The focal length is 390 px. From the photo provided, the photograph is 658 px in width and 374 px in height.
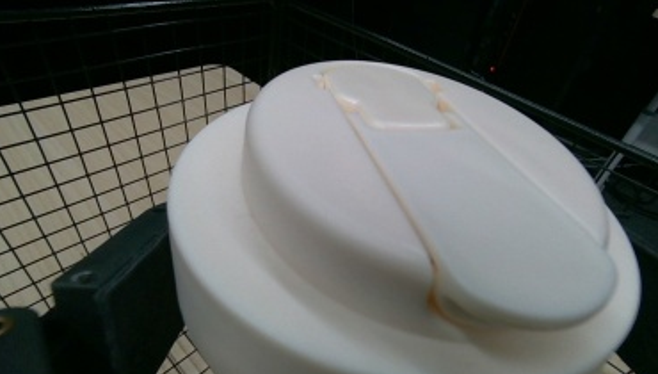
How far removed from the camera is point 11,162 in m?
0.327

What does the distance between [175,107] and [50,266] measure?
219 mm

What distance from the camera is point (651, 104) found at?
140.8 centimetres

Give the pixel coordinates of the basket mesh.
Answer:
(73, 130)

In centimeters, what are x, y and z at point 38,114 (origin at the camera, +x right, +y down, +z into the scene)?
(-28.3, -7.0, 38.3)

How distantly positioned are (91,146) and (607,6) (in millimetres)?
1393

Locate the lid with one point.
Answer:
(393, 218)

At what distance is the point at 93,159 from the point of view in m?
0.343

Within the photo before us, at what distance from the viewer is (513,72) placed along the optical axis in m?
1.575

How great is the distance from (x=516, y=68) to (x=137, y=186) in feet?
5.285

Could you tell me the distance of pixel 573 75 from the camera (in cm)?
124.4

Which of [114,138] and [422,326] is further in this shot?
[114,138]

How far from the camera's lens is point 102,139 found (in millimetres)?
368

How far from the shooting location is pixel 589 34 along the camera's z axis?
46.42 inches

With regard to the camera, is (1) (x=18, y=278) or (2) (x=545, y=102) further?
(2) (x=545, y=102)

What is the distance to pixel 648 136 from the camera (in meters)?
1.454

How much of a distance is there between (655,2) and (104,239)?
1403 millimetres

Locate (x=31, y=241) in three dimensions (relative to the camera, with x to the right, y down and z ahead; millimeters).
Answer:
(-190, 35, 253)

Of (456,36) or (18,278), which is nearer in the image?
(18,278)
